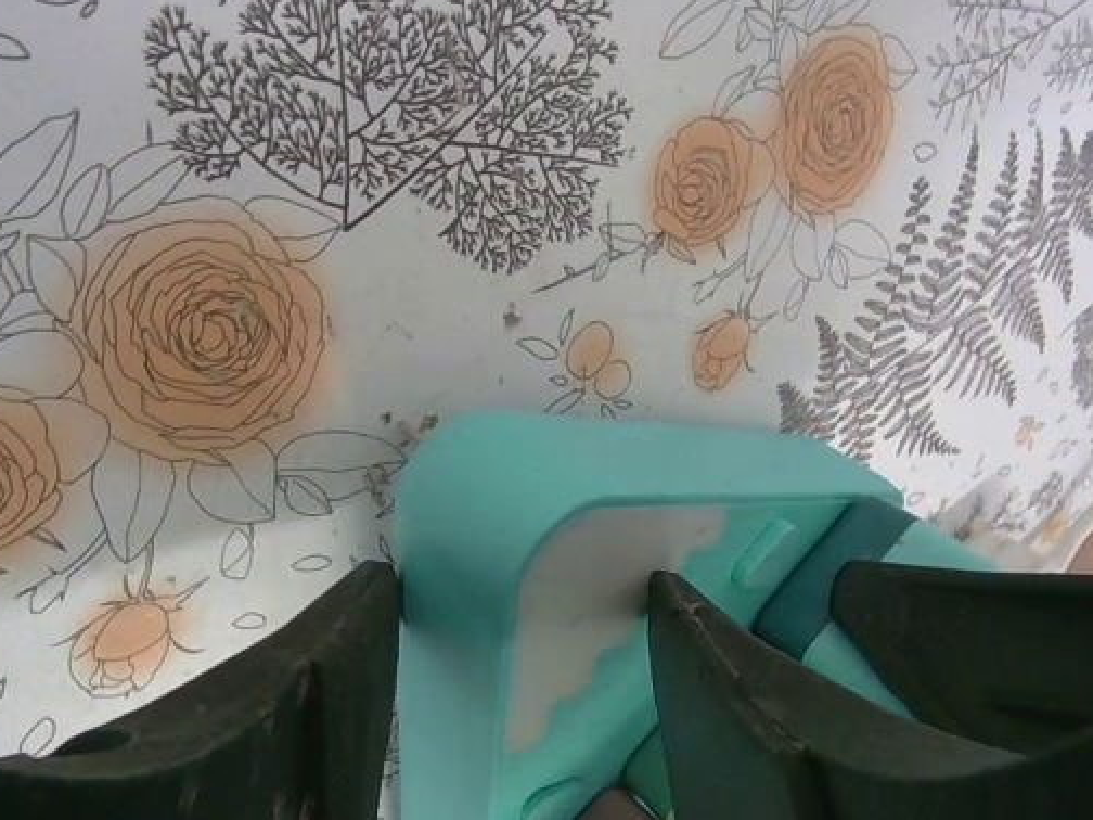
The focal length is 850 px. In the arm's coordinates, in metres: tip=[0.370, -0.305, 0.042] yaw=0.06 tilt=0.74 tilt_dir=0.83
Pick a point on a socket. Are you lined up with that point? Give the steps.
Socket: pixel (469, 541)
Where the gripper would land if lowered straight down: (521, 583)
Offset right in the picture ≈ -0.014 m
Offset up in the picture ≈ 0.015 m
Picture right, in the arm's axes = (cos(yaw), sin(yaw)) = (cos(0.06), sin(0.06)) = (0.998, 0.060)
Picture up, in the arm's axes = (-sin(yaw), cos(yaw)) = (-0.060, 0.998)
Move = offset right × picture right + offset up × picture up = -0.014 × (0.998, 0.060) + 0.015 × (-0.060, 0.998) = (-0.015, 0.014) m
Goal = tip + move = (0.370, -0.305) + (-0.015, 0.014) = (0.355, -0.291) m
Distance to move = √((-0.015)² + 0.014²) = 0.021 m
Lined up (within 0.02 m)? 0.021 ≥ 0.02, so no
